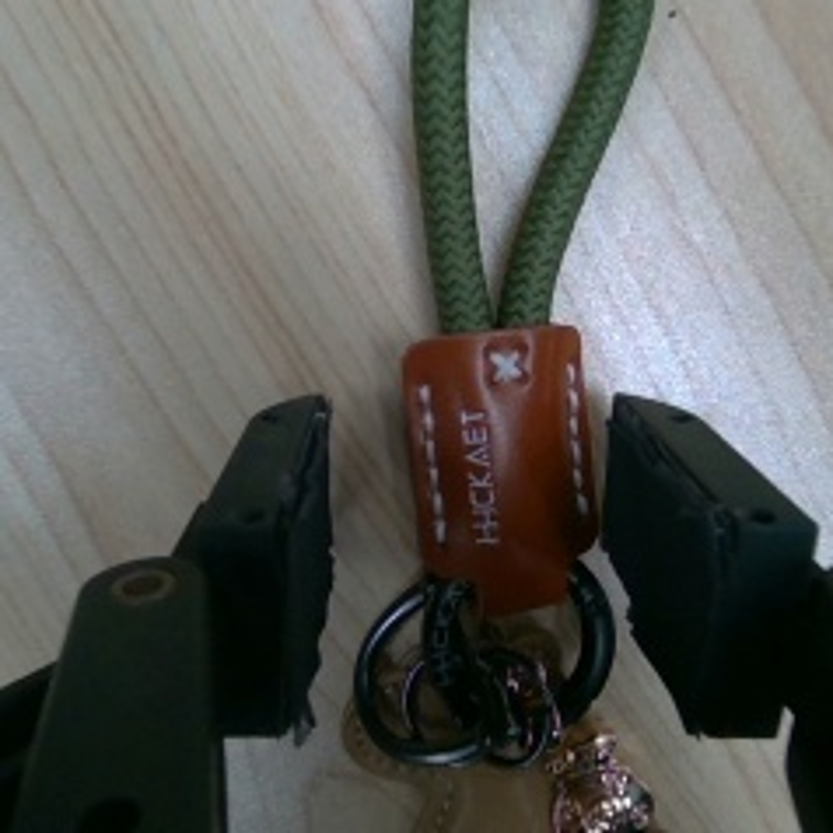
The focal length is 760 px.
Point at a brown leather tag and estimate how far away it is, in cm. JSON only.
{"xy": [491, 386], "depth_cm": 9.9}
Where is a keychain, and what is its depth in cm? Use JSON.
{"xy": [463, 698], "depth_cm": 10.5}
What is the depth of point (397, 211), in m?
0.110
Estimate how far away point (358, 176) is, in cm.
10.9
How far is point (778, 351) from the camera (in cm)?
11.1
